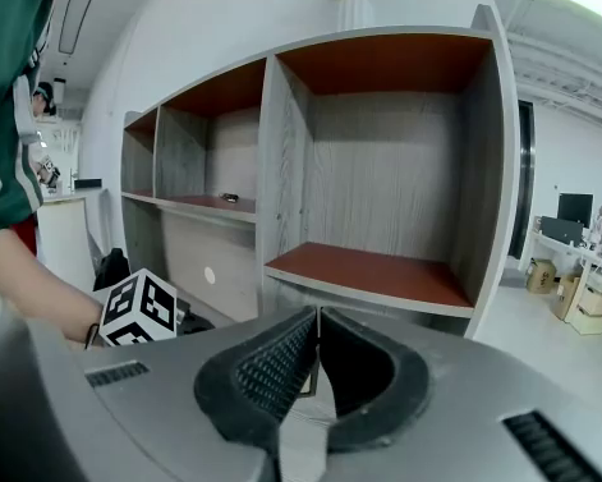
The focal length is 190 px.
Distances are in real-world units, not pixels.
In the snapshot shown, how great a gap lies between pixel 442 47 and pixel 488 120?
0.102 m

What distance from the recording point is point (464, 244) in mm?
221

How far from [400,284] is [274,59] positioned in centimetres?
34.3

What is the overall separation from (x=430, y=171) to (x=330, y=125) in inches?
7.56

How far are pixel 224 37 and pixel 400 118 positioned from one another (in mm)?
564

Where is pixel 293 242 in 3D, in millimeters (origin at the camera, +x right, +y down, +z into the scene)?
(-13, 2, 339)

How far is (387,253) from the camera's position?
322mm

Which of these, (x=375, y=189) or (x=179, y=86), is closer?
(x=375, y=189)

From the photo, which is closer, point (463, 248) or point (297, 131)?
point (463, 248)

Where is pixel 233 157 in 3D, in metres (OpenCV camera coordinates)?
(-0.169, -0.197, 0.433)

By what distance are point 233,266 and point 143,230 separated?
0.454 m

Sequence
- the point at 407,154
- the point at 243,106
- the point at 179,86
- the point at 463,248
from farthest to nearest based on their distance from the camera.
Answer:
the point at 179,86
the point at 243,106
the point at 407,154
the point at 463,248

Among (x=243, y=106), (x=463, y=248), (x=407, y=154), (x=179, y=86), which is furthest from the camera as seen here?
(x=179, y=86)

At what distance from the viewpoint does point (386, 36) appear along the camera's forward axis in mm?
127

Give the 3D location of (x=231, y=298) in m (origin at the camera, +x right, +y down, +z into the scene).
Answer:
(-0.202, 0.172, 0.562)

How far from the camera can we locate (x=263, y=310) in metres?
0.294

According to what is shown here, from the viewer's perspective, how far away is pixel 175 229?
0.640 meters

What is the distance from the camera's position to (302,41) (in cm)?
16.3

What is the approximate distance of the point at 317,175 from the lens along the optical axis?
1.127ft

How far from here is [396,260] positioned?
307 mm

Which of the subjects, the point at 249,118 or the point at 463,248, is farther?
the point at 249,118

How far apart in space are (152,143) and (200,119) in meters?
0.331

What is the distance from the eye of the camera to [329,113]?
302 mm
